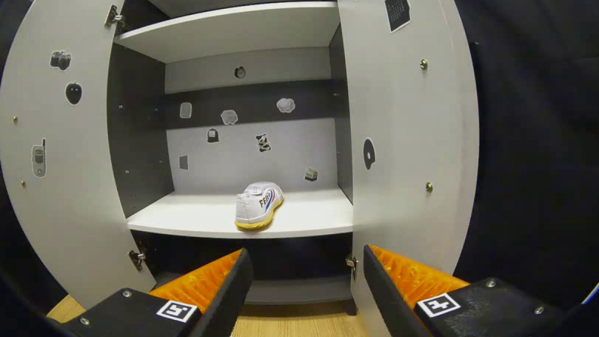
distance to the surface at (166, 262) minus distance to the shoe cabinet at (242, 27) (millimetres): 133
the surface at (330, 261) depth (millimetres): 555
the surface at (160, 10) depth (millimetres): 460
depth reading for the surface at (187, 144) (millimetres): 648
which farther the surface at (457, 142) vs the surface at (198, 32): surface at (198, 32)
